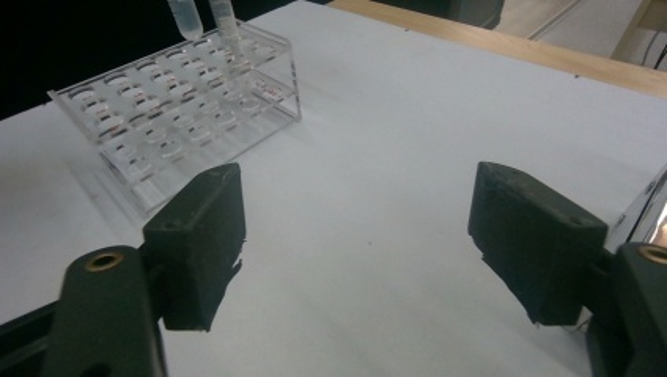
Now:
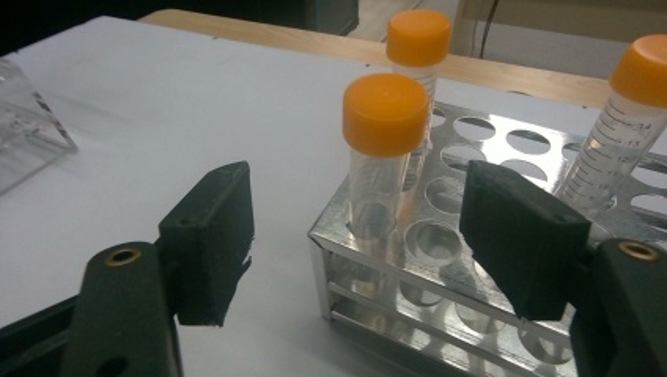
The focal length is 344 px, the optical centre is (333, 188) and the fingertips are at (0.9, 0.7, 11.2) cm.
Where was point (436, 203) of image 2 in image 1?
out of view
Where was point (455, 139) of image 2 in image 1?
out of view
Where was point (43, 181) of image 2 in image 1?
[277, 143]
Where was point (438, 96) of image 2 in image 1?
out of view
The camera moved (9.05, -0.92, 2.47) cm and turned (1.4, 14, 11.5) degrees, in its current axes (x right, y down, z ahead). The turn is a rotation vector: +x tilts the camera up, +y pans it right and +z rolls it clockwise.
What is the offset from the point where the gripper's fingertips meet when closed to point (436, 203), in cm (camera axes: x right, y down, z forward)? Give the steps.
Same point in image 1: out of view, so can't triangulate
Depth by eye ~ 12.8 cm
Right of the camera = (x - centre x) * depth / focal length = (436 - 333) * 12.8 / 344 = 3.8 cm
Down from the camera = (y - centre y) * depth / focal length = (203 - 188) * 12.8 / 344 = 0.6 cm
From the fingertips = (right, down, depth) - fingertips = (3.8, 0.6, 12.8) - (0.9, 0.7, 11.2) = (2.9, -0.1, 1.6) cm
Between the fingers? no
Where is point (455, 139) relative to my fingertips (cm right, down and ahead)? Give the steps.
Same point in image 1: out of view, so can't triangulate
Depth by eye ~ 15.3 cm
Right of the camera = (x - centre x) * depth / focal length = (455 - 333) * 15.3 / 344 = 5.4 cm
Down from the camera = (y - centre y) * depth / focal length = (139 - 188) * 15.3 / 344 = -2.2 cm
From the fingertips = (right, down, depth) - fingertips = (5.4, -2.2, 15.3) - (0.9, 0.7, 11.2) = (4.5, -2.9, 4.1) cm
Between the fingers? no
